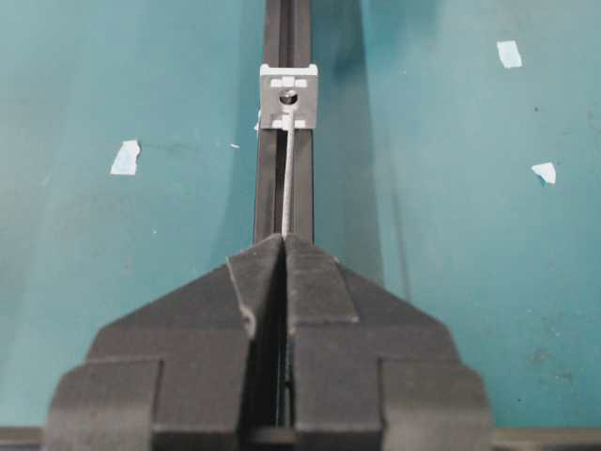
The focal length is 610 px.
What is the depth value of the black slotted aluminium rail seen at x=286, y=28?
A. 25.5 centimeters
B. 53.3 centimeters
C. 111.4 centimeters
A.
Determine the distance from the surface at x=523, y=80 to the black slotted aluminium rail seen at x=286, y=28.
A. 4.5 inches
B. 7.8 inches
A.
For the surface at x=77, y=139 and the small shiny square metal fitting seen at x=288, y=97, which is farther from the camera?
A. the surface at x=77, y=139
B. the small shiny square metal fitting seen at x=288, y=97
A.
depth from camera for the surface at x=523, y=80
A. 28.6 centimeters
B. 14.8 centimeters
A.
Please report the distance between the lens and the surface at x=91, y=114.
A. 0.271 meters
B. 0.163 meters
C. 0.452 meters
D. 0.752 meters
A.
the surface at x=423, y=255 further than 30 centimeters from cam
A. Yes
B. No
B.
